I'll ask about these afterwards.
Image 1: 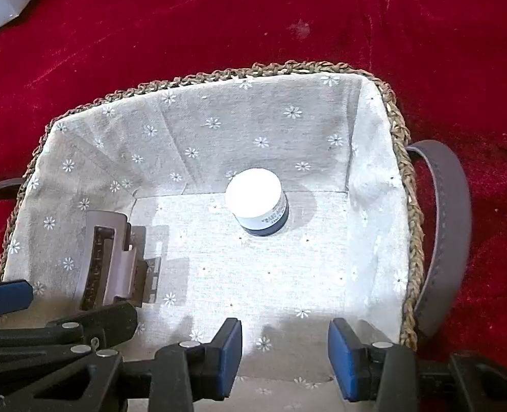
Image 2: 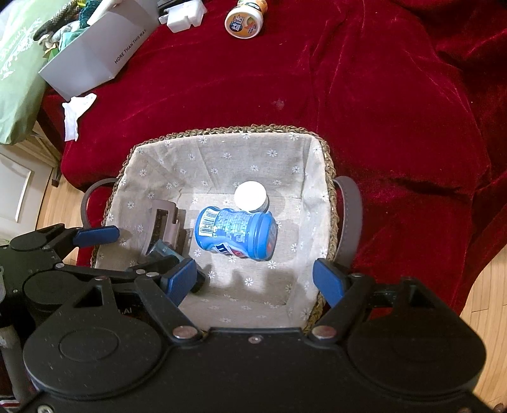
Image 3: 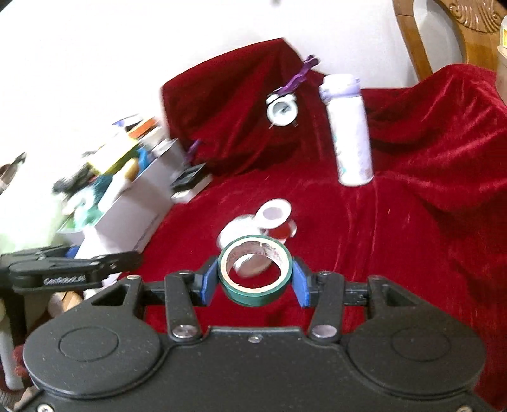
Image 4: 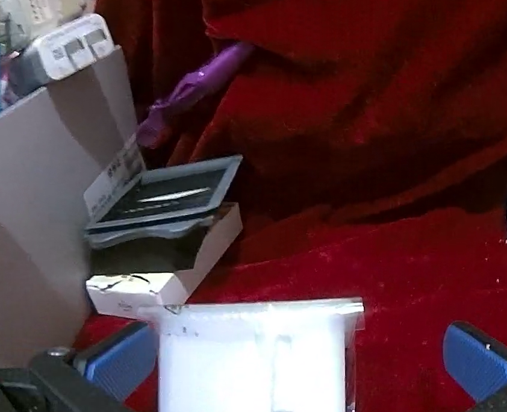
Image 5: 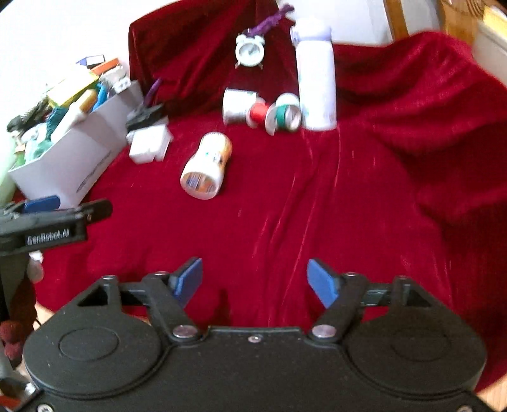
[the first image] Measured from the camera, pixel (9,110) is 28.7 cm away.
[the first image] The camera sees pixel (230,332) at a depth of 11.5 cm.
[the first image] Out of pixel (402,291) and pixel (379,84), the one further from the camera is pixel (379,84).
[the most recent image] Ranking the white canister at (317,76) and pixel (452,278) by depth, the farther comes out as the white canister at (317,76).
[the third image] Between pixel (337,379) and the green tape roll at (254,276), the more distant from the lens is the green tape roll at (254,276).
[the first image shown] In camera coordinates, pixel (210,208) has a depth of 28.1 cm.
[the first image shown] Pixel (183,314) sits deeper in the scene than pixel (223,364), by 15.9 cm.
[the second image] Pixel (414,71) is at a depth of 18.8 cm.
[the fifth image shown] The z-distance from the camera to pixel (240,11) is 29.4 cm.
